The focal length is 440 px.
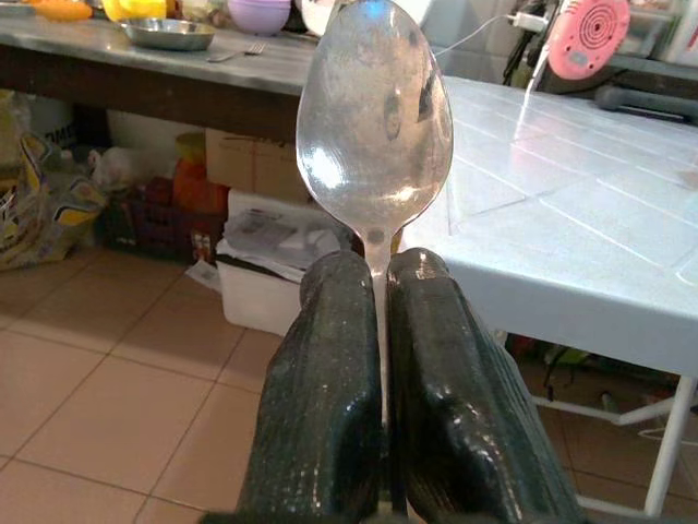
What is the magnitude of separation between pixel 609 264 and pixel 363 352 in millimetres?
263

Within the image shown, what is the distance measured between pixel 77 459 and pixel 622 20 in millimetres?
1314

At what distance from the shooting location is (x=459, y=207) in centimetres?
31.8

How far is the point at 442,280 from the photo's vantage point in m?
0.081

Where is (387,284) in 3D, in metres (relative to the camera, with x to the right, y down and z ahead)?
(0.008, 0.007, 0.099)

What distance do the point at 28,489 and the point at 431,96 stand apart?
1.057 meters

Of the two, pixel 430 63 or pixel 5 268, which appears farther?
pixel 5 268

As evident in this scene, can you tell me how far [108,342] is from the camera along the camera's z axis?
1.117 m

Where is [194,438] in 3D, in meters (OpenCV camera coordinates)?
(-0.335, 0.390, 0.936)

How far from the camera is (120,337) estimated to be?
44.74 inches

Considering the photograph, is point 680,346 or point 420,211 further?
point 680,346

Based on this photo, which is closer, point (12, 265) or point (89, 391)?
point (89, 391)

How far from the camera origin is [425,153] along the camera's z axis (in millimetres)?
118

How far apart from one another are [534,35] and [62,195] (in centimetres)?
129.0

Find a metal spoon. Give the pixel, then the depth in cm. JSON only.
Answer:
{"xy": [374, 121], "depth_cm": 11.6}

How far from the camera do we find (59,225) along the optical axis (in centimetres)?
124.2

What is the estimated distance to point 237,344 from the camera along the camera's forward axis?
1172 mm

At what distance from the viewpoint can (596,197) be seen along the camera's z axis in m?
0.381
